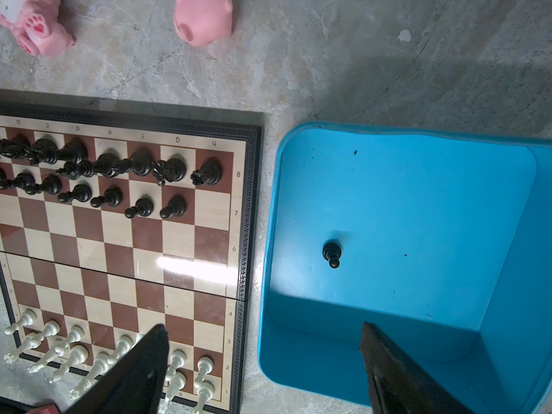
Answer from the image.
1. How far from the camera would you say the lone black pawn @ (332,254) is? Answer in a sentence.
Its depth is about 19.5 centimeters.
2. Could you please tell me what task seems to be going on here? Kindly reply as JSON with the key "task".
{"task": "moving chess pieces between a blue bin and a chessboard"}
3. Measure the straight-line distance from the lone black pawn @ (332,254) to point (540,76). Answer in a sentence.
I'd say 17.8 centimeters.
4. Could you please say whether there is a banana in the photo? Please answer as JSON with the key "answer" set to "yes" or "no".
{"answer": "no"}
5. please estimate depth for point (47,289)
Answer in a sentence.
Its depth is about 24.2 centimeters.
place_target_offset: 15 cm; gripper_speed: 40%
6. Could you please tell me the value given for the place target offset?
15 cm
7. Camera distance of point (298,189)? Tell me briefly.
Estimated at 19.7 centimeters.
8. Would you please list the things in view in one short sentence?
There is a chessboard with black and white pieces, a blue bin holding a black pawn, two pink objects, and dark gripper fingers.
